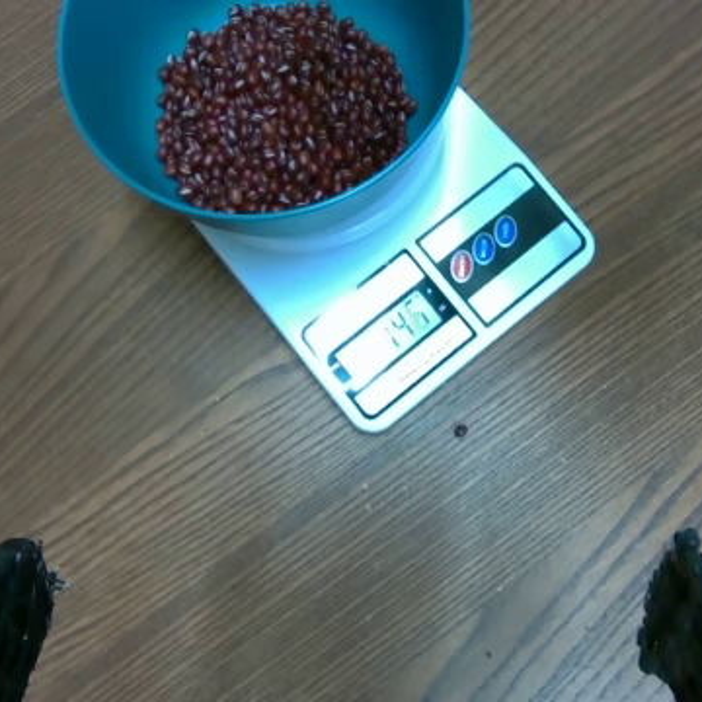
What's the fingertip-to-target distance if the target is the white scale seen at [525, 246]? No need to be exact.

roughly 249 millimeters

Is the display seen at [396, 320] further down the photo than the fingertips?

no

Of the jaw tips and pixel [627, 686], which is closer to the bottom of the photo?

pixel [627, 686]

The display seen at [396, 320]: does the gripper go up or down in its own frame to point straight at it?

down

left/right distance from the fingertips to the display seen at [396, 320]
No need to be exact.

right: 18 millimeters

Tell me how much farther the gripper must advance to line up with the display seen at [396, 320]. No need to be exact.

roughly 214 millimeters

